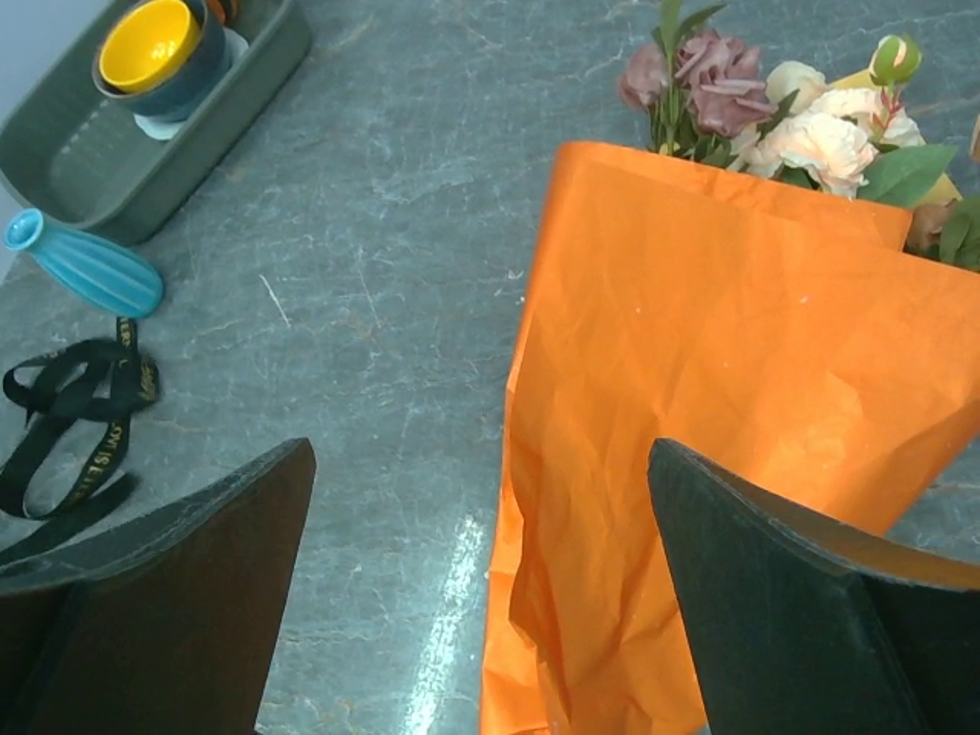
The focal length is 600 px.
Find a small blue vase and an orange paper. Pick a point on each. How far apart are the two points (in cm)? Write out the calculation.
Small blue vase: at (107, 274), depth ~ 51.9 cm
Orange paper: at (743, 317), depth ~ 30.4 cm
Offset across the image ~ 46.6 cm
Depth offset = 51.9 - 30.4 = 21.5 cm
Distance = sqrt(offset across the image**2 + depth offset**2) = sqrt(46.6**2 + 21.5**2) = 51.3 cm
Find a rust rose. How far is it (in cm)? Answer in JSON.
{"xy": [715, 68], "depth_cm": 35.7}
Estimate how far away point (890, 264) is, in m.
0.279
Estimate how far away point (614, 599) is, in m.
0.290
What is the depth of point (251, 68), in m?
0.581
